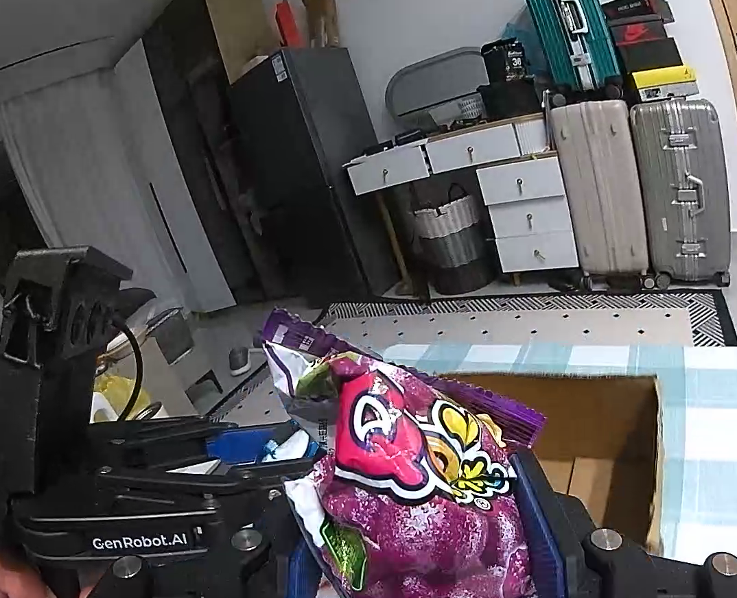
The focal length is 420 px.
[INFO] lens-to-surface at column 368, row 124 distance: 2.55 m.
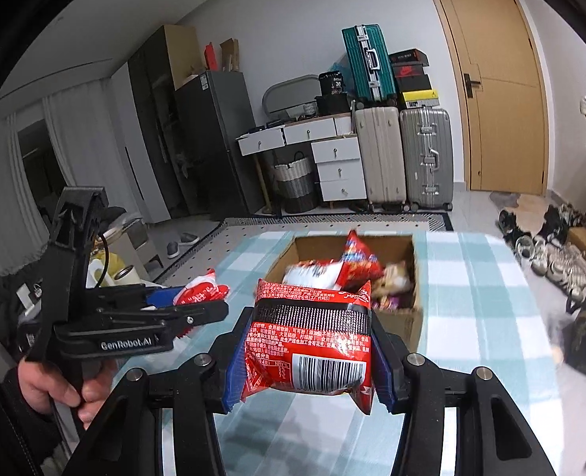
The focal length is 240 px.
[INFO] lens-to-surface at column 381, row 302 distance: 0.32 m.
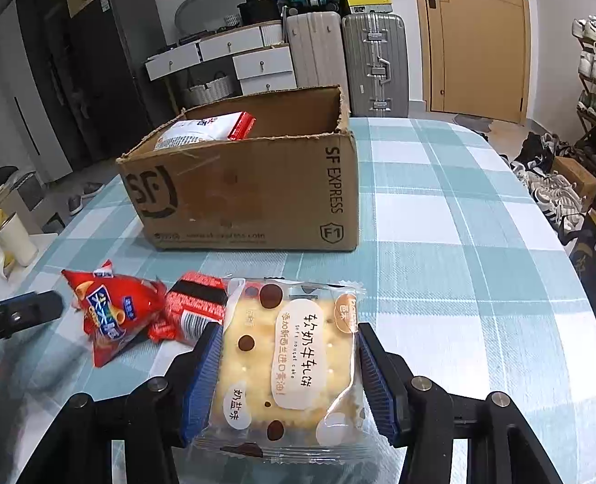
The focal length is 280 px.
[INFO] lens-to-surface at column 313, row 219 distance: 0.23 m.
